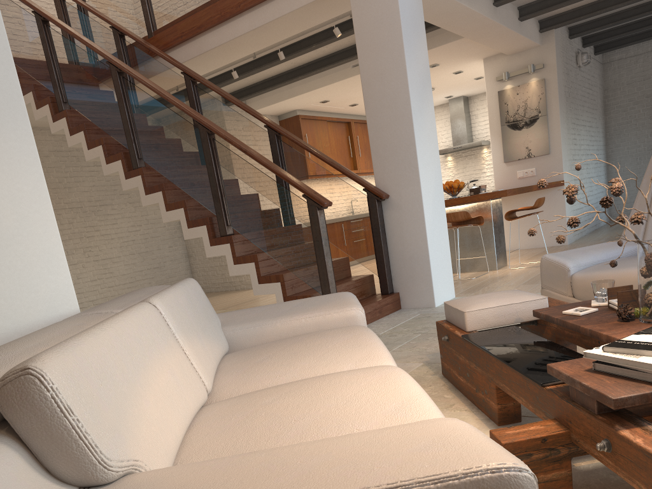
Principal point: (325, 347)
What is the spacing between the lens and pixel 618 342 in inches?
59.8

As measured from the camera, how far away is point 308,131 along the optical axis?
971 centimetres

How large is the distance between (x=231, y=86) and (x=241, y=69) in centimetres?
103

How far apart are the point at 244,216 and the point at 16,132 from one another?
2.71 meters

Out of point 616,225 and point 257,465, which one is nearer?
point 257,465

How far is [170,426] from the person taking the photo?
140 centimetres

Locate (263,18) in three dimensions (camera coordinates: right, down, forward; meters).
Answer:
(-0.61, -3.23, 5.44)

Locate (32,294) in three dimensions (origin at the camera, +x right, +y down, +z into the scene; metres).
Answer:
(-1.14, -0.21, 2.15)

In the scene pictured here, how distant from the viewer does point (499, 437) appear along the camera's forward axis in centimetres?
162

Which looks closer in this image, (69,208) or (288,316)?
(288,316)

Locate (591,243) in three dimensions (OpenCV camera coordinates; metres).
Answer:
(3.73, -1.46, 7.78)

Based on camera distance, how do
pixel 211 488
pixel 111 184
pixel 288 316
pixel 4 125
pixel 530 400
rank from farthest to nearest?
1. pixel 111 184
2. pixel 288 316
3. pixel 4 125
4. pixel 530 400
5. pixel 211 488

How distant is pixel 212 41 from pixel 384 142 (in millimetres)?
2462

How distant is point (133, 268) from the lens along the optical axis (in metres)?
9.18

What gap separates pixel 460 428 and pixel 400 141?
420 centimetres

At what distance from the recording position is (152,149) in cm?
518

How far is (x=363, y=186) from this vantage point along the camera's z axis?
16.3 ft

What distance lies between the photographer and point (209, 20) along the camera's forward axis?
18.9ft

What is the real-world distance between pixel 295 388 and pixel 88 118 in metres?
5.14

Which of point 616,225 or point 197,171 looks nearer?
point 197,171

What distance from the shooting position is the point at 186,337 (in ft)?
6.47

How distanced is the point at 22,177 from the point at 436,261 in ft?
11.8

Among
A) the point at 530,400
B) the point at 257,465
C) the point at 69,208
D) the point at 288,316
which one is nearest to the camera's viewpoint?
the point at 257,465
